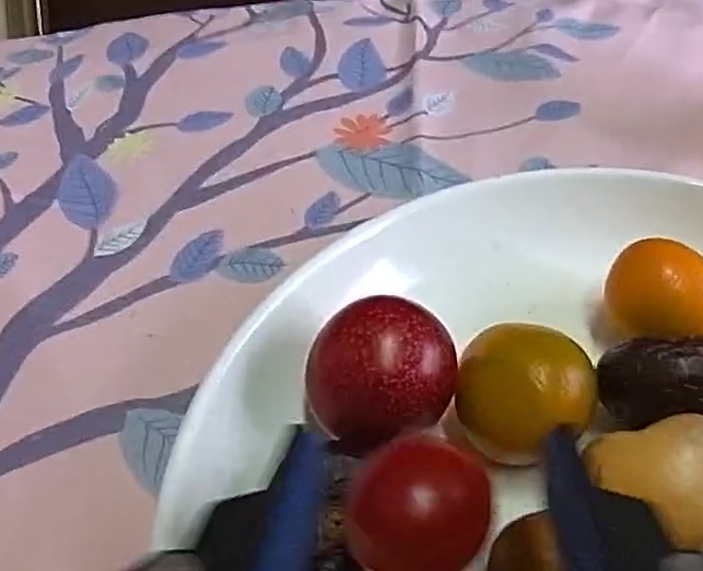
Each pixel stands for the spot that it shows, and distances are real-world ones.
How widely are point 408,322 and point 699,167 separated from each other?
198 millimetres

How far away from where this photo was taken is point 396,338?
0.161 meters

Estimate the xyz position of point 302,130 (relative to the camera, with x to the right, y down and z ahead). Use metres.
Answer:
(-0.023, -0.070, 0.301)

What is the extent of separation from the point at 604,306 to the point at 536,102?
0.142 meters

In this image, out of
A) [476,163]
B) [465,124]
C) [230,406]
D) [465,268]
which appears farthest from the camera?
[465,124]

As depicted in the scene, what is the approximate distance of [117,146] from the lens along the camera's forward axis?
30.0 cm

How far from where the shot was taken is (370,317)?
0.164m

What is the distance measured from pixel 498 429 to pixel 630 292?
60 millimetres

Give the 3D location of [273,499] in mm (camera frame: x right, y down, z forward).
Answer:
(-13, 34, 103)

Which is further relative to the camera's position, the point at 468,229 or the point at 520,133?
the point at 520,133

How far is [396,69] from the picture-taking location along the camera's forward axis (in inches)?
13.31

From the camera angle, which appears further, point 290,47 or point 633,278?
point 290,47

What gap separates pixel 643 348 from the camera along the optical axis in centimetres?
15.9

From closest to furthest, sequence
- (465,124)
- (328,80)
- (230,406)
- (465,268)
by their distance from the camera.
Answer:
1. (230,406)
2. (465,268)
3. (465,124)
4. (328,80)

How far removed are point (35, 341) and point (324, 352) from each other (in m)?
0.117

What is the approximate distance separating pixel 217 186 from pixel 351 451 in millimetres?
152

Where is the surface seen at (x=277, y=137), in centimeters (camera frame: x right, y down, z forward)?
(-3.4, -6.7, 29.9)

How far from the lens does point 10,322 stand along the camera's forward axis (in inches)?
8.82

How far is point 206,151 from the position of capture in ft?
0.960

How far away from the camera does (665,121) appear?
30.6cm

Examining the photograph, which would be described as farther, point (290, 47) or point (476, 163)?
point (290, 47)

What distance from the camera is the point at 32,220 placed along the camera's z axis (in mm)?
264

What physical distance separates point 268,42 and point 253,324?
0.239m
